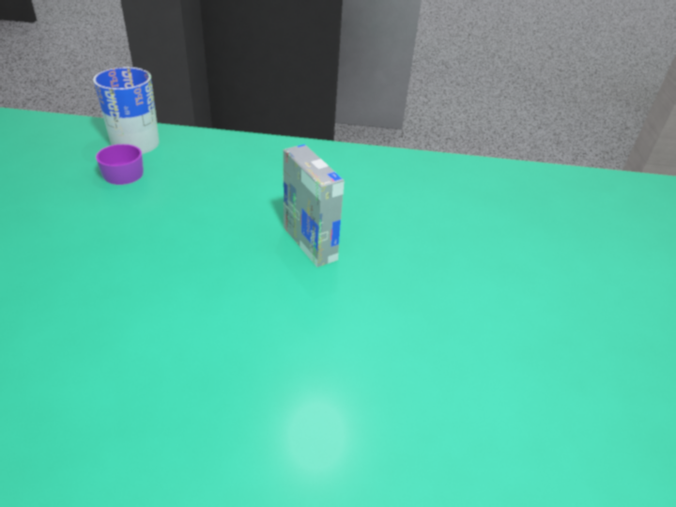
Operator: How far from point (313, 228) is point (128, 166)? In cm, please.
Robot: 16.9 cm.
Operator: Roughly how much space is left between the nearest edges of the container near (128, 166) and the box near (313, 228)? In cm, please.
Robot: 13.1 cm.
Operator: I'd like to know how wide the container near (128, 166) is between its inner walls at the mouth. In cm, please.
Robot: 3.1 cm.
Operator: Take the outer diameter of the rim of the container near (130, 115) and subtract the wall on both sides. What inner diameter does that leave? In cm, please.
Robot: 4.2 cm.
